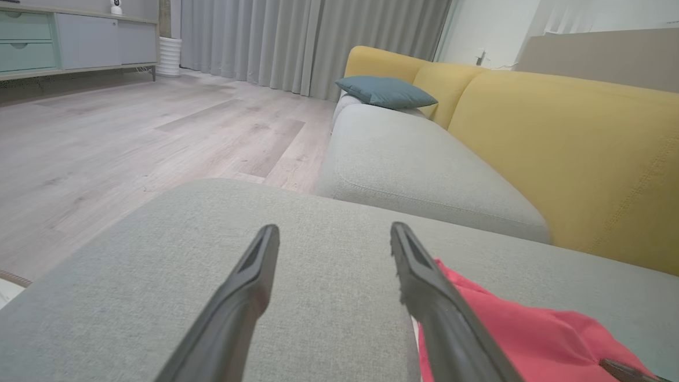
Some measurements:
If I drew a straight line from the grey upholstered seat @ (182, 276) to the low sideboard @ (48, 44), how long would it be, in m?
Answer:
2.2 m.
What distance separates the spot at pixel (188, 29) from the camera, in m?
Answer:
3.4 m.
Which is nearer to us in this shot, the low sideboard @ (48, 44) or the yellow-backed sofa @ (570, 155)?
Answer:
The yellow-backed sofa.
